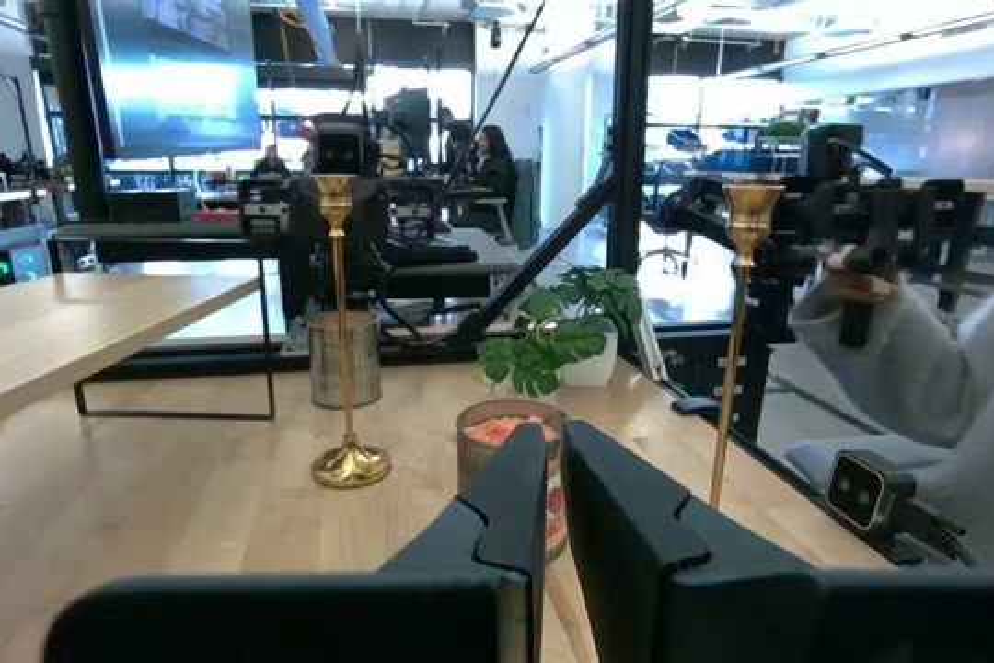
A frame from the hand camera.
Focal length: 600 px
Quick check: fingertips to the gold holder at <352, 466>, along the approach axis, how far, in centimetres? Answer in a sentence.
Depth-wise, along the approach, the gold holder at <352, 466> lies in front of the fingers by 33 centimetres.
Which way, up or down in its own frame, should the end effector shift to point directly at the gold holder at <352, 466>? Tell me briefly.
It's down.
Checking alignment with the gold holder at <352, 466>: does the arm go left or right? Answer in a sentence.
With the gripper as reference, the gold holder at <352, 466> sits to the left.
